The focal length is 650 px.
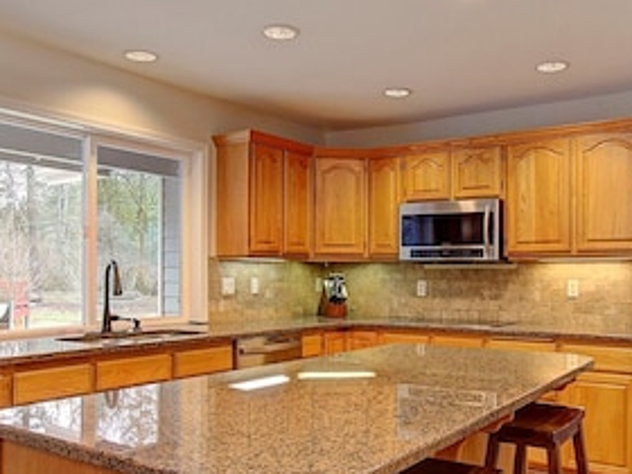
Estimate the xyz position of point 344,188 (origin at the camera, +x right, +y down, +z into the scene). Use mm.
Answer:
(237, -376, 5158)

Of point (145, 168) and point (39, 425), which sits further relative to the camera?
point (145, 168)

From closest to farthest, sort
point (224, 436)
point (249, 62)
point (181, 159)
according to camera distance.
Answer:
1. point (224, 436)
2. point (249, 62)
3. point (181, 159)

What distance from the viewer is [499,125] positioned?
16.0 feet

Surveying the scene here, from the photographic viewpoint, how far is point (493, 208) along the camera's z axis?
449 centimetres

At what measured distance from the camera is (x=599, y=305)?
434 centimetres

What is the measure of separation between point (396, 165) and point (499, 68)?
1339 millimetres

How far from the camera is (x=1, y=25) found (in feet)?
11.2

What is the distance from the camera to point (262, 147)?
15.4 feet

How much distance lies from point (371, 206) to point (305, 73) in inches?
54.7

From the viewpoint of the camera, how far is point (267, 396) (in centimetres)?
189

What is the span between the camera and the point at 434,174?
4.85m

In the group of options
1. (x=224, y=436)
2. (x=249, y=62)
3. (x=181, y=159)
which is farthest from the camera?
(x=181, y=159)

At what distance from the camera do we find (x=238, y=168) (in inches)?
182

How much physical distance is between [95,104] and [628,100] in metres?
3.41

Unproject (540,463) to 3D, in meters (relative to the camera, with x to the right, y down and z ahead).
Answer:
(1.43, 1.44, 3.97)

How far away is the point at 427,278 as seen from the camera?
5201mm

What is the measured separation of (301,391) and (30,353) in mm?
1499

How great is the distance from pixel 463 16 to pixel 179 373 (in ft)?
7.67

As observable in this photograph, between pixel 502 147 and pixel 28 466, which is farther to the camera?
pixel 502 147

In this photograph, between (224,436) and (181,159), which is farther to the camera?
(181,159)

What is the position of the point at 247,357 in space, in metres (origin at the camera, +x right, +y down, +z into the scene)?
(-0.41, 0.75, 3.98)

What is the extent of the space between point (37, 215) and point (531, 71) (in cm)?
301
